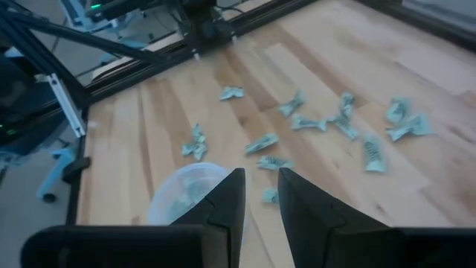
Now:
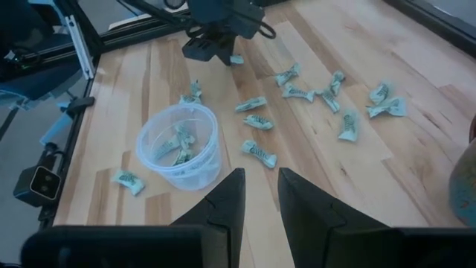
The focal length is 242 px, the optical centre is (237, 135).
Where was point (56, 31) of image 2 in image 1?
[38, 80]
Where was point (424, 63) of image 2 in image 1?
[433, 70]
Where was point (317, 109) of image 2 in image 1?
[333, 139]
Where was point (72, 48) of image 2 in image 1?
[57, 105]
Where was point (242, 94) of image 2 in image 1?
[248, 133]
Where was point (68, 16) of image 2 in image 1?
[50, 75]
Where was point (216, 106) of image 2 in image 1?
[223, 150]
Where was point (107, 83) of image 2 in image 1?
[101, 137]
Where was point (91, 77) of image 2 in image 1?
[82, 133]
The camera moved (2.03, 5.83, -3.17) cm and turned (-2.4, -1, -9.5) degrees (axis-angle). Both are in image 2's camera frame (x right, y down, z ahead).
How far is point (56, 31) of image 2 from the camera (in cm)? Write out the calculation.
Same point in image 1: (38, 80)
Lens distortion: small
Corrected for the turn = (38, 80) rotated by (2.4, 1, 9.5) degrees = (55, 38)
Parallax in y = 38 − 31 = 7 px, too small to triangulate
Estimated depth ≈ 165.2 cm
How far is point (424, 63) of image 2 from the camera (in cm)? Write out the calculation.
Same point in image 1: (433, 70)
Lens distortion: small
Corrected for the turn = (433, 70) rotated by (2.4, 1, 9.5) degrees = (451, 93)
Parallax in y = 93 − 63 = 30 px
Pixels from centre = 93 − 135 = -42 px
Depth = (focal length × move down − pixels from centre × move ahead) / parallax = (242 × 5.83 − (-42) × (-3.17)) / 30 = (1410.86 − 133.14) / 30 = 1277.72 / 30 = 42.6 cm
